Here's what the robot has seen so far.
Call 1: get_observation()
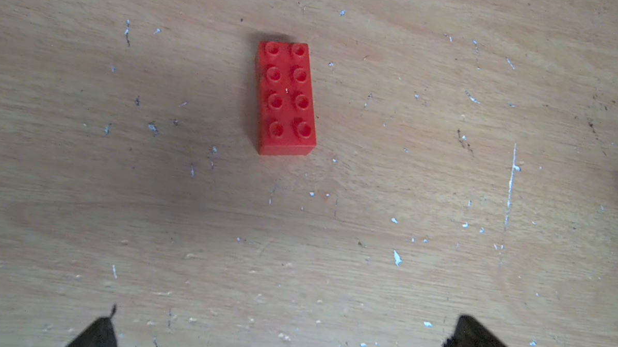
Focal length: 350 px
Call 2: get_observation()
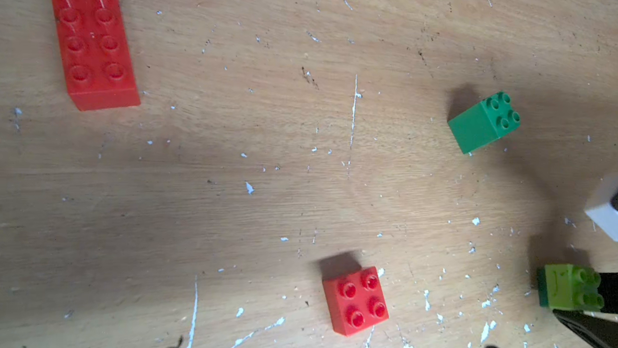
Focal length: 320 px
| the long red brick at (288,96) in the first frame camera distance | 20.9 centimeters |
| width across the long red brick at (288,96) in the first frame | 3.2 centimeters |
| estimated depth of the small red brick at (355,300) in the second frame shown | 20.1 centimeters |
